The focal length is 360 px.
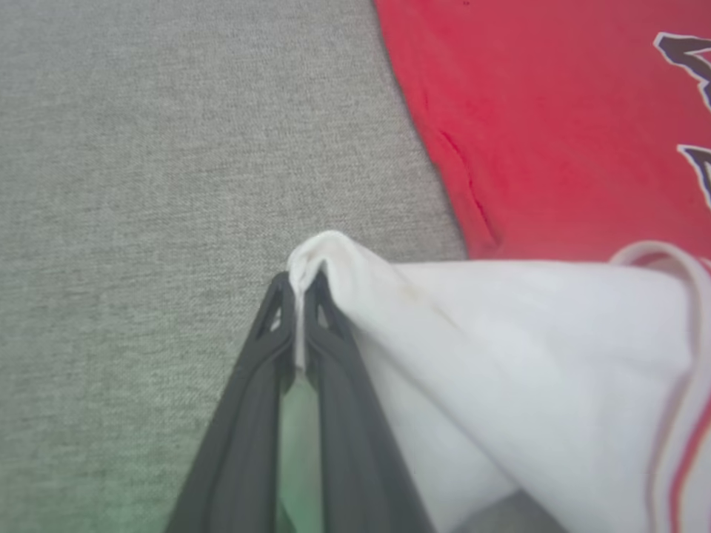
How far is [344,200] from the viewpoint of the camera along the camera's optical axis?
0.12 m

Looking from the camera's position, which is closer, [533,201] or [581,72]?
[533,201]

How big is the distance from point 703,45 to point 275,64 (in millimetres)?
224

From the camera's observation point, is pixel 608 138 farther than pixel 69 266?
Yes

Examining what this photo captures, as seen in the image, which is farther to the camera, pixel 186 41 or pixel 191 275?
pixel 186 41

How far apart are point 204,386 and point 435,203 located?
91 mm

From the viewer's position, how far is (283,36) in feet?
0.53

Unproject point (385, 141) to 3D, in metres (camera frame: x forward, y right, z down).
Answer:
(0.134, 0.011, -0.046)

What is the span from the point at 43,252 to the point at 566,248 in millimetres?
166

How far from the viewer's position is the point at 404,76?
15.2 centimetres

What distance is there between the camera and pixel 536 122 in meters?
0.15

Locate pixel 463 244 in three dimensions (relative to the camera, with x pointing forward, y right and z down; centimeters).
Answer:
(11.8, 3.4, -0.7)

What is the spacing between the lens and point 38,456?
8.1cm

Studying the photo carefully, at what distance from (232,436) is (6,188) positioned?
12.6 centimetres

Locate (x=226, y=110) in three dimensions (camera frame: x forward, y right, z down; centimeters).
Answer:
(13.5, -5.0, -6.1)

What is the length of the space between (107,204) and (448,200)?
0.11 meters

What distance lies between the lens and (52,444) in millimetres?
82

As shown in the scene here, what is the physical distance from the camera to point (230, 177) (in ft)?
0.40

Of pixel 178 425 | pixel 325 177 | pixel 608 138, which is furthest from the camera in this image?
pixel 608 138

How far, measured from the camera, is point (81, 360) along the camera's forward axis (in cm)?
9.0

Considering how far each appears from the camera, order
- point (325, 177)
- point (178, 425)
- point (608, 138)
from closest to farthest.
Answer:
point (178, 425)
point (325, 177)
point (608, 138)

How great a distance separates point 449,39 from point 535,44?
41 mm

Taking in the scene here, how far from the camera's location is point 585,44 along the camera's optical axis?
0.18m
